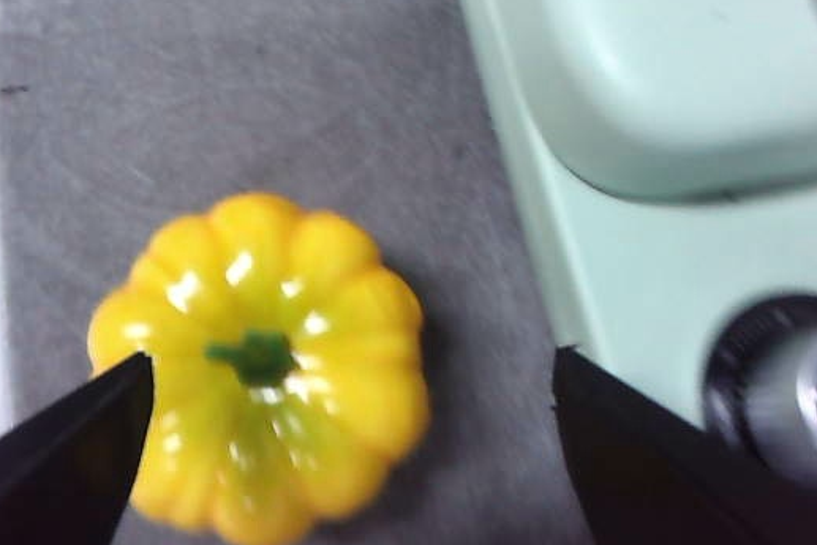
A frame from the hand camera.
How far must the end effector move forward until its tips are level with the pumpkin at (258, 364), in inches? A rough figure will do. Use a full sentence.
Depth-wise, along the approach, the pumpkin at (258, 364) lies in front of the fingers by 1 in.
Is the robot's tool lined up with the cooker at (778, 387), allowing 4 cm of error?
No.
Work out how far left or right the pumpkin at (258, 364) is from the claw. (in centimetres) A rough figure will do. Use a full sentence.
The lateral move that lines the hand up with the pumpkin at (258, 364) is 2 cm left.
